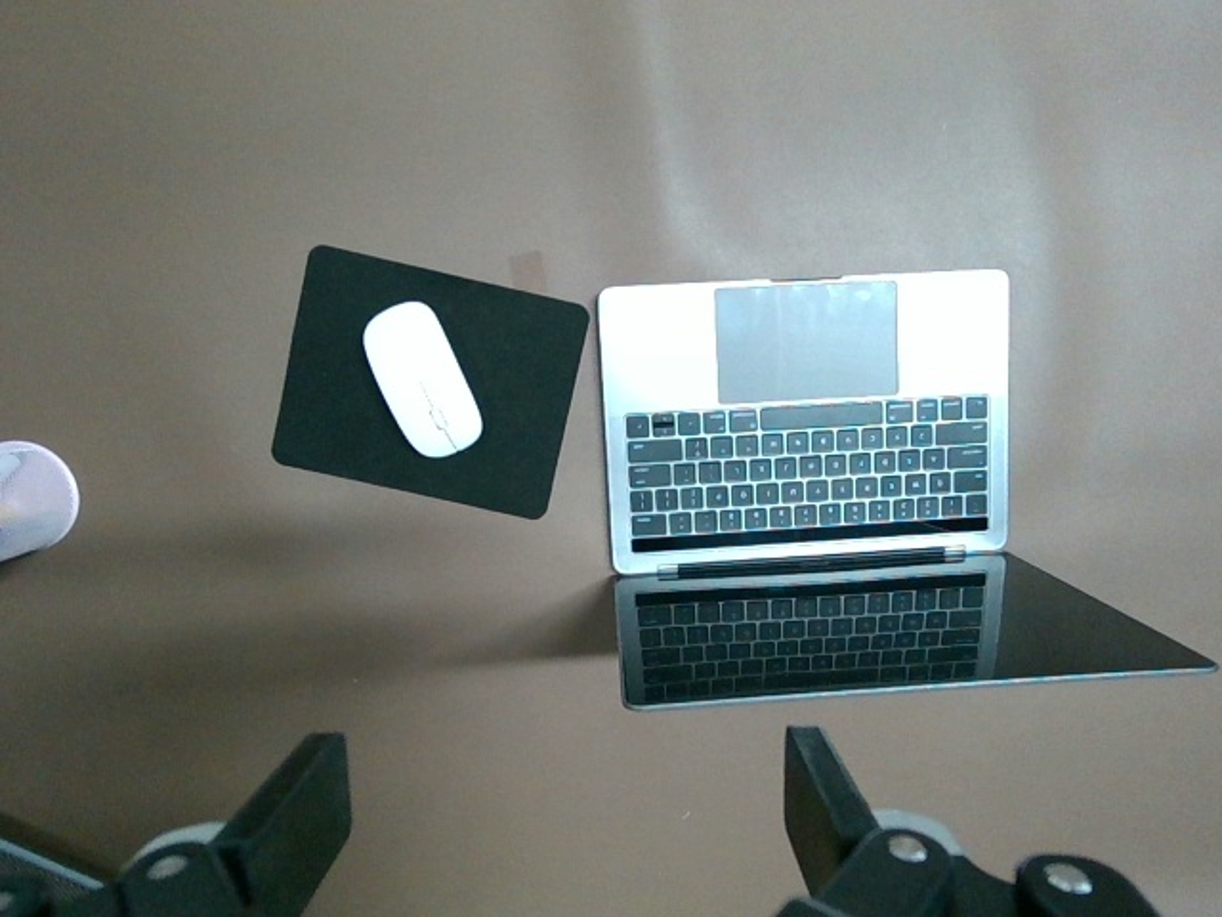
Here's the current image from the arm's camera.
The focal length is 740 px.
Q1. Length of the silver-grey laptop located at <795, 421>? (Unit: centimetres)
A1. 30.2

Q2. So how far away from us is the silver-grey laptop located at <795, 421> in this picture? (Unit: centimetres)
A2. 54.6

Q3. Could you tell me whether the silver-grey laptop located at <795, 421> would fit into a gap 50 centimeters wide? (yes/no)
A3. yes

